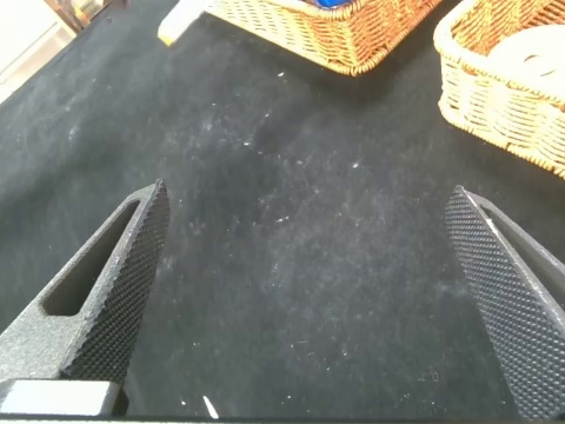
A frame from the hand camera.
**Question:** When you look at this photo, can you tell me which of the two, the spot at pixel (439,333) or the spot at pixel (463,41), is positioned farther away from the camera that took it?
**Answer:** The spot at pixel (463,41).

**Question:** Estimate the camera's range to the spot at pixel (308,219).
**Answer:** 303 millimetres.

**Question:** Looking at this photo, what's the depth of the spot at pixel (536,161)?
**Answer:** 254 millimetres.

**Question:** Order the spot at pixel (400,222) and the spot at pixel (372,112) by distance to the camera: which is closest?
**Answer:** The spot at pixel (400,222).

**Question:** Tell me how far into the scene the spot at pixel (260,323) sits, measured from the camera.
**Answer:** 276 millimetres.

